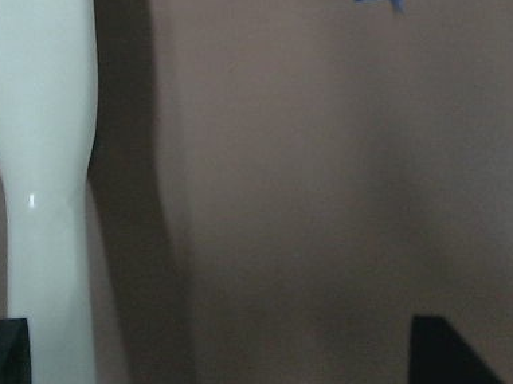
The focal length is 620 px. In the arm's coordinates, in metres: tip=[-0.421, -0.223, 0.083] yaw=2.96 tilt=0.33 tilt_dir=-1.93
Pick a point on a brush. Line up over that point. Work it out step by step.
Brush: at (32, 51)
Going straight down, the gripper lands at: (198, 299)
Error right in the picture: about -0.056 m
Error up in the picture: about 0.083 m
Picture right, in the arm's axes = (cos(yaw), sin(yaw)) = (cos(2.96), sin(2.96)) = (-0.984, 0.181)
Picture up, in the arm's axes = (-sin(yaw), cos(yaw)) = (-0.181, -0.984)
Move = error right * picture right + error up * picture up = -0.056 * (-0.984, 0.181) + 0.083 * (-0.181, -0.984) = (0.040, -0.092) m
Target = tip + move = (-0.421, -0.223) + (0.040, -0.092) = (-0.381, -0.315) m
Distance to move = sqrt(0.040^2 + (-0.092)^2) = 0.100 m
Lined up before moving (within 0.02 m)? 0.100 >= 0.02, so no
